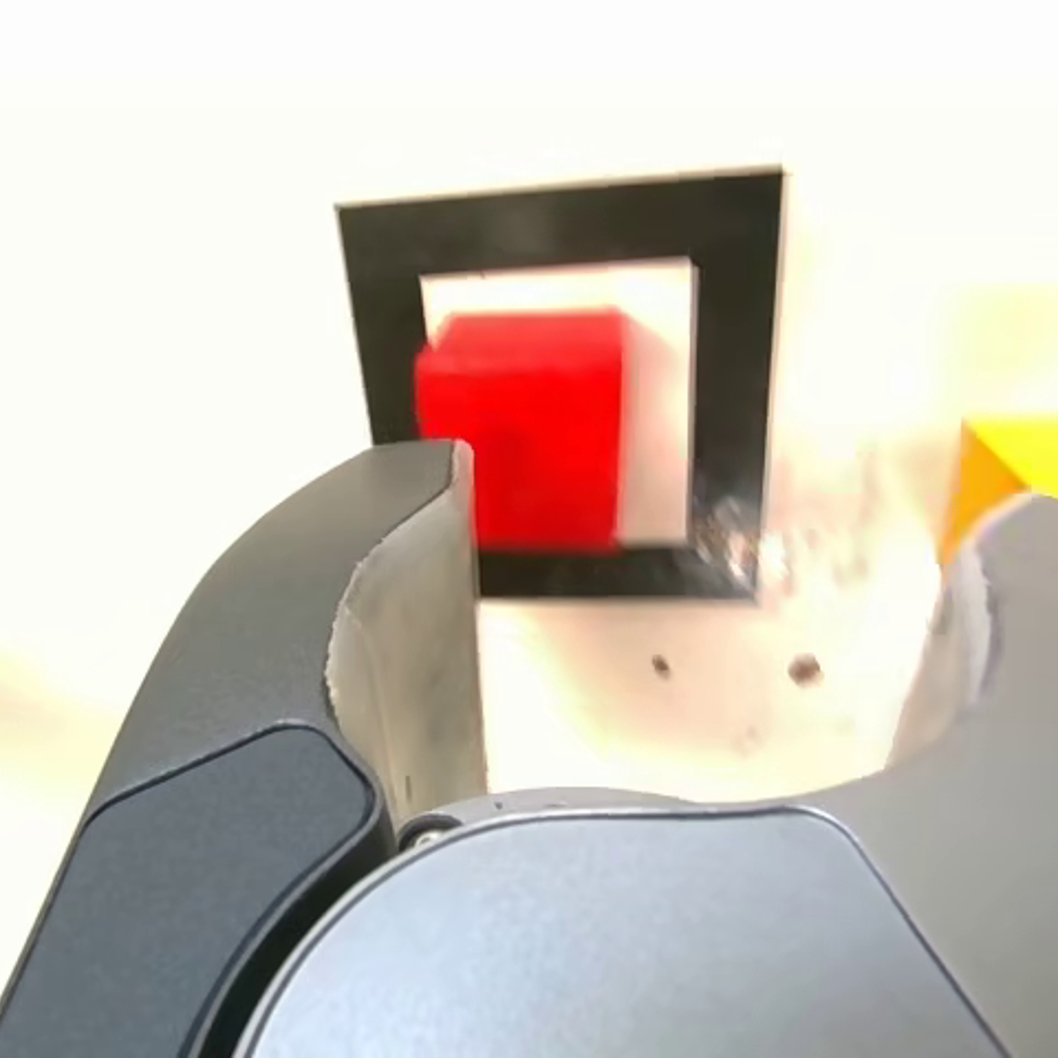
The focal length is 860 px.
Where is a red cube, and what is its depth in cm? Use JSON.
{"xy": [523, 386], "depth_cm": 16.5}
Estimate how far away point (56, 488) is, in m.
0.24
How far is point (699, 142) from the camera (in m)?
0.18
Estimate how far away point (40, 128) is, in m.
0.20
